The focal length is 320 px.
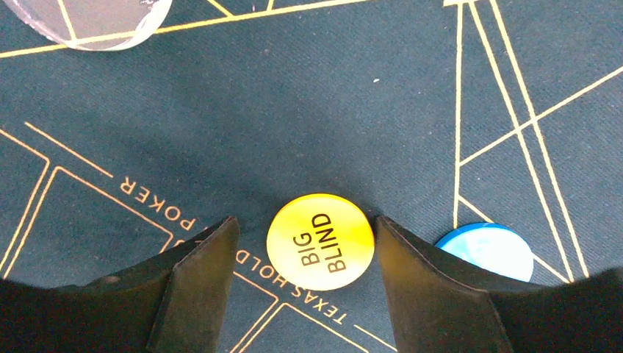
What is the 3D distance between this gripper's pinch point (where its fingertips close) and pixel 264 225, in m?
0.021

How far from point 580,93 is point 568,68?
1.2 cm

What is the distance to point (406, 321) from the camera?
0.341ft

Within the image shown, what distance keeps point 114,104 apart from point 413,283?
135 mm

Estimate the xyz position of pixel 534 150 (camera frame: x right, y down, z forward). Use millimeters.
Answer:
(96, -13, 135)

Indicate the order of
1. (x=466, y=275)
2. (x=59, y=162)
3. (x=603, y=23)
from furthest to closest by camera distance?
(x=59, y=162) → (x=603, y=23) → (x=466, y=275)

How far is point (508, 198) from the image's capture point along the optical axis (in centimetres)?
14.3

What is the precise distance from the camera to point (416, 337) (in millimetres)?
95

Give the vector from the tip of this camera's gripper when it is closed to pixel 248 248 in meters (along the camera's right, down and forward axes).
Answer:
(-0.030, 0.015, 0.006)

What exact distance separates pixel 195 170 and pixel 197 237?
3.9cm

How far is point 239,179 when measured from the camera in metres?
0.142

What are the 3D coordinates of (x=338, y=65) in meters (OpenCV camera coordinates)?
(0.010, -0.045, 0.124)

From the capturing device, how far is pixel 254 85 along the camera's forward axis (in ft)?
0.418

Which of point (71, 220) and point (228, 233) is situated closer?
point (228, 233)

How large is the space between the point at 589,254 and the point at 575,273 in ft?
0.040

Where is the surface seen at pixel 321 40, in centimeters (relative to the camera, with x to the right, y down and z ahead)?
(0.3, -5.3, 12.1)

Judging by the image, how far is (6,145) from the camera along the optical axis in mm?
139

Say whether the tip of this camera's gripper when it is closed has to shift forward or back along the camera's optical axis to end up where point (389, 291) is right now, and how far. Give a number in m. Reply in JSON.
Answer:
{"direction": "back", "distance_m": 0.023}

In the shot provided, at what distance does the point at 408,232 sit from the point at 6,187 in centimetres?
18.2

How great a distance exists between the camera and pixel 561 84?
0.411ft

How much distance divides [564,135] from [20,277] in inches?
10.69

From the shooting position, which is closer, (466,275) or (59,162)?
(466,275)

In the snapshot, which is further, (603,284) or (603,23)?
(603,23)

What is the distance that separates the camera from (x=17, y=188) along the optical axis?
5.74 inches

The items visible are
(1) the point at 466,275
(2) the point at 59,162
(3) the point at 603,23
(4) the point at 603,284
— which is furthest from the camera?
(2) the point at 59,162

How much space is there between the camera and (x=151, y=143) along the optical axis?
137 millimetres

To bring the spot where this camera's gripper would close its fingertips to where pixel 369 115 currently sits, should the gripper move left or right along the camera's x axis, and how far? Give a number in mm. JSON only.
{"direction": "right", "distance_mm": 26}
